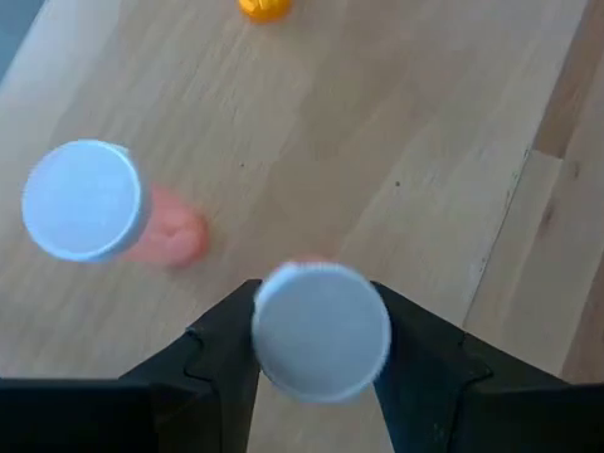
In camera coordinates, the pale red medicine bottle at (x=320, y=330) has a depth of 3.1 inches.
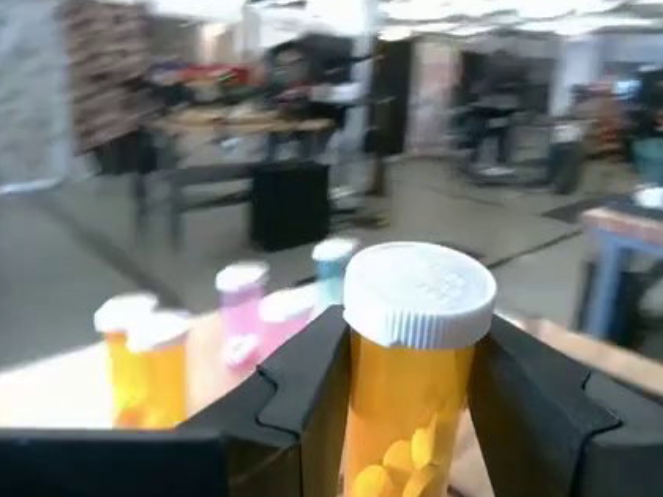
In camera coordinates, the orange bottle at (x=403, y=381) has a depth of 3.4 inches.
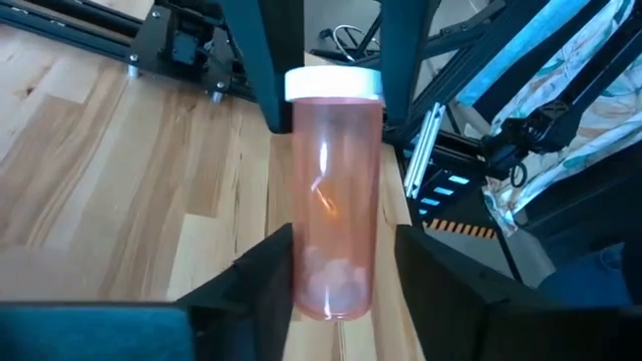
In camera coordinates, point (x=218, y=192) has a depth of 14.7 inches.
